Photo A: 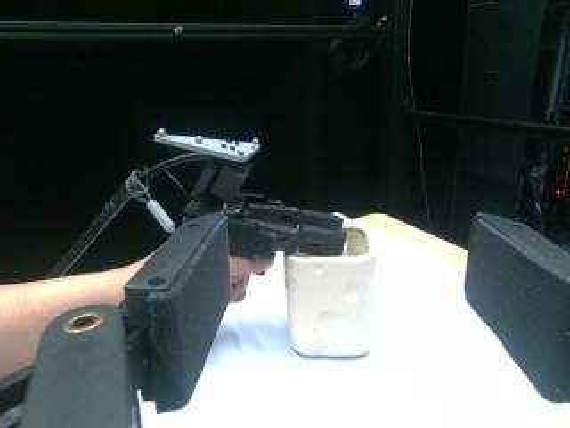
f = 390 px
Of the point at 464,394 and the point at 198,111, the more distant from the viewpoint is the point at 198,111.
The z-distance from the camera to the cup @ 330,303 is 0.34 meters.
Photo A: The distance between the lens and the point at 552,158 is 1.86 meters.
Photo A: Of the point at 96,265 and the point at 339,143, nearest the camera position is the point at 96,265.
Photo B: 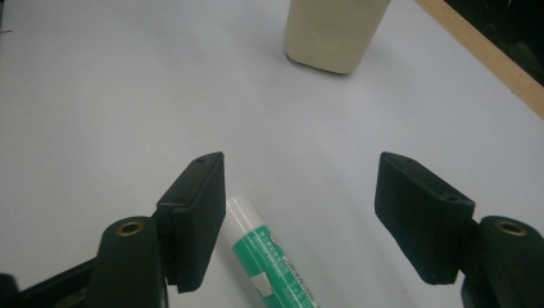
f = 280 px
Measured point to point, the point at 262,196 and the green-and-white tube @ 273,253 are 0.05 meters apart.
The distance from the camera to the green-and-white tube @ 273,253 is 0.16 meters.
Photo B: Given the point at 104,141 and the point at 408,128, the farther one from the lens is the point at 408,128.
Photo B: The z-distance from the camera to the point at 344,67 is 0.28 meters.
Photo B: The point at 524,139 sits 0.29 meters from the camera.
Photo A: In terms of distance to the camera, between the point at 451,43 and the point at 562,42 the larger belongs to the point at 562,42.
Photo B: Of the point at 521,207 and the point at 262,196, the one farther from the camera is the point at 521,207.
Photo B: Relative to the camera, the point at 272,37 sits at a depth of 0.31 meters.
